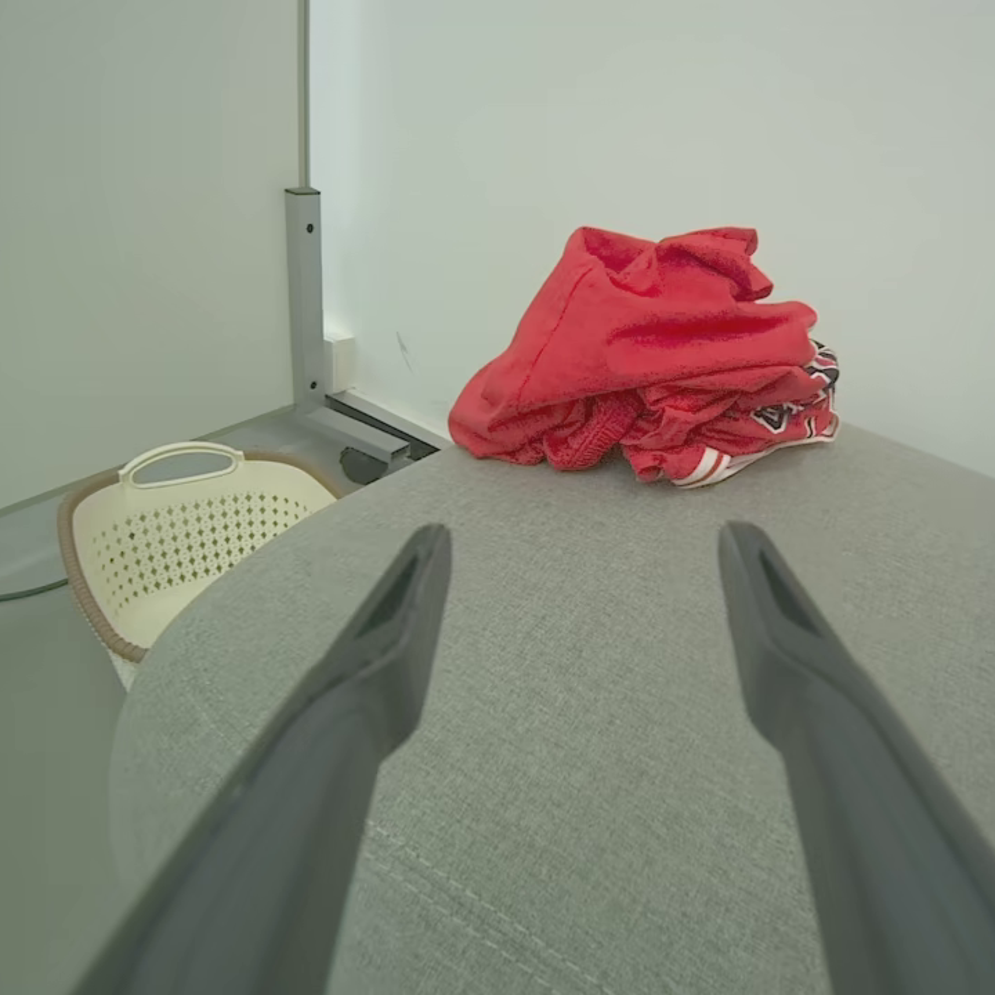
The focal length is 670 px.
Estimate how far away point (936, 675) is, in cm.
29.7
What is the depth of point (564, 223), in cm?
82.6
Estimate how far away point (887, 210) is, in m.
0.66
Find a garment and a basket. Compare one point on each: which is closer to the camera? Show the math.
Garment: at (652, 359), depth ≈ 35.7 cm
Basket: at (169, 532), depth ≈ 77.8 cm
Comparison: 35.7 < 77.8
Answer: garment
